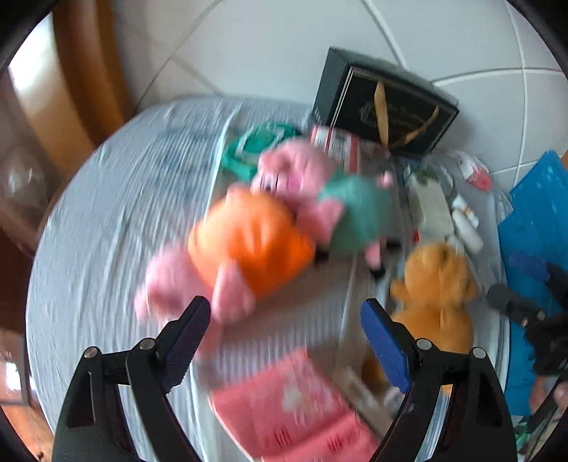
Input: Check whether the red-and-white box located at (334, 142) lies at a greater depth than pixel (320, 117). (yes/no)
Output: No.
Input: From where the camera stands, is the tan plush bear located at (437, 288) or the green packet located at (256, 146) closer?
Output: The tan plush bear.
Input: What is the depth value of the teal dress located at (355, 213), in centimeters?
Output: 24.3 centimeters.
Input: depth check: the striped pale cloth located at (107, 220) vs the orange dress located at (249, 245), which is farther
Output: The striped pale cloth.
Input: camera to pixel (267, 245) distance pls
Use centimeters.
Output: 20.2 centimeters.
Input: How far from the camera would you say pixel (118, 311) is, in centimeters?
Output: 22.2 centimeters.
